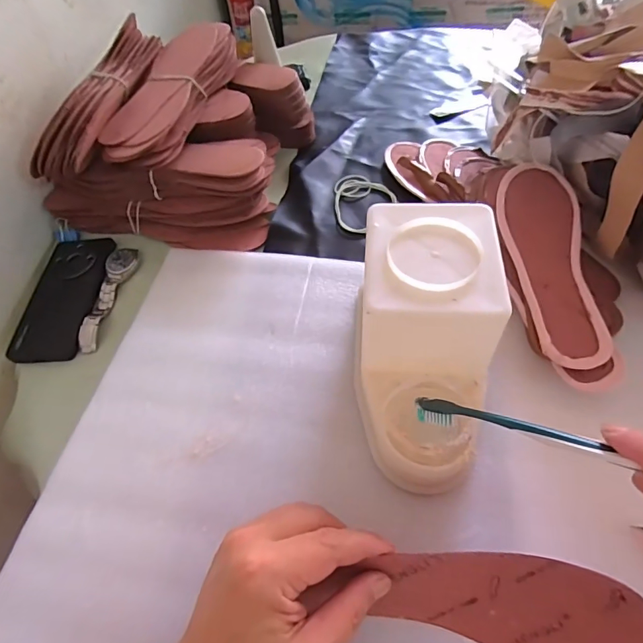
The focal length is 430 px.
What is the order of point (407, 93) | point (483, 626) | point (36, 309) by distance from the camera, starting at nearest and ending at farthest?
point (483, 626) < point (36, 309) < point (407, 93)

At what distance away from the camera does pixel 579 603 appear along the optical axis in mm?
254

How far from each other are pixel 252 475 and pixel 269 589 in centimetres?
11.8

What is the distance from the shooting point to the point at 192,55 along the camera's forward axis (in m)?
0.523

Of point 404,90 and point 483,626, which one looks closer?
point 483,626

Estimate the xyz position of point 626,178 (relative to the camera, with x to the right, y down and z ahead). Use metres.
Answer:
(0.258, -0.121, 0.368)

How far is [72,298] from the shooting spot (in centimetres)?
48.0

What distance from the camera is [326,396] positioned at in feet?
1.252

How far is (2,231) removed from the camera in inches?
18.90

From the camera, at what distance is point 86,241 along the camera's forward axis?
1.733ft

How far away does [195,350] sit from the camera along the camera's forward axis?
408mm

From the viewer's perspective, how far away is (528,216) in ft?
1.398

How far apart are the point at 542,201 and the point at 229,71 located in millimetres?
405

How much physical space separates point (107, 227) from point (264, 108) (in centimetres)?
24.4

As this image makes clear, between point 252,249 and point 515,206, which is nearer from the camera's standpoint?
point 515,206

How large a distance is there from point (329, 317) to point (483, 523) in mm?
216

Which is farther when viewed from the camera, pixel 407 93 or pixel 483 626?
pixel 407 93

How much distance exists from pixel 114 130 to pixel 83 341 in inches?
8.96

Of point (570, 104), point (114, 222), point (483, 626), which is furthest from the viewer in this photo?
point (114, 222)

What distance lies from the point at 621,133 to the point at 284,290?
0.333 m

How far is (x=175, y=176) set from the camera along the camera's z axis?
0.483m

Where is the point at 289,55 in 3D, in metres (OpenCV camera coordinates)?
(-0.051, -0.419, 0.686)

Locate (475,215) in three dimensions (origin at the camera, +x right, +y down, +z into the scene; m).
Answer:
(0.118, -0.081, 0.332)
